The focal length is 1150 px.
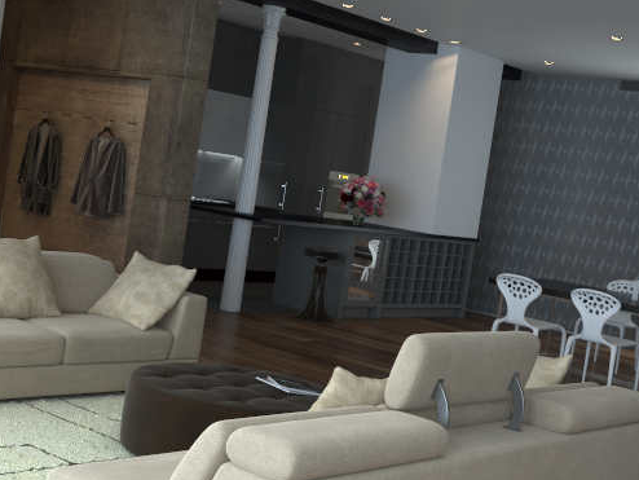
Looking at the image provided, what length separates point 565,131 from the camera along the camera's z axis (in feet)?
44.2

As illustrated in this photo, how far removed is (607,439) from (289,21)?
8.70 m

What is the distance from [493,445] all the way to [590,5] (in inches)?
221

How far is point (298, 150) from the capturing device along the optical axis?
14.0 meters

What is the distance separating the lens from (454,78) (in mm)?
12345

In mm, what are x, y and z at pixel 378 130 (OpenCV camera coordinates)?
(670, -1249, 12985)

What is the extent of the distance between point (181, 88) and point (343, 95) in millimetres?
5285

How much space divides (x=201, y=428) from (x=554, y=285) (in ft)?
19.2

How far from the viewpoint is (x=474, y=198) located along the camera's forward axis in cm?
1299

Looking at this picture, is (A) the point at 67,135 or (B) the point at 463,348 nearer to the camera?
(B) the point at 463,348

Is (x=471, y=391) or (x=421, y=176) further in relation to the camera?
(x=421, y=176)

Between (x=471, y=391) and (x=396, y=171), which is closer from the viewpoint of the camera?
(x=471, y=391)

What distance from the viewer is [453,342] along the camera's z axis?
12.6 feet

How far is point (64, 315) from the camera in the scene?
6679 millimetres

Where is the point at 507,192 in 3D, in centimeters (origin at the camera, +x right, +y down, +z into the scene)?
(230, -59, 1395)

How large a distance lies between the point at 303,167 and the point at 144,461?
1038cm

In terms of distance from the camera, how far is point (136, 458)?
3.90 metres

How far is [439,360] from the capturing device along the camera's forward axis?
3.79 m

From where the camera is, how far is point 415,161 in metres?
12.6

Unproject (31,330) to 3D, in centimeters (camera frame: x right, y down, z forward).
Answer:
(-150, 47, 607)

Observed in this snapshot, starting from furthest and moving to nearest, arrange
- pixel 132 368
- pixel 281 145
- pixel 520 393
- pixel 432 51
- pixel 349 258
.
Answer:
pixel 281 145 > pixel 432 51 > pixel 349 258 > pixel 132 368 > pixel 520 393

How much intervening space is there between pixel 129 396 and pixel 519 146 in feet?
30.6

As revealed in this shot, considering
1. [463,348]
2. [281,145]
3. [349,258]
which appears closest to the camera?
[463,348]
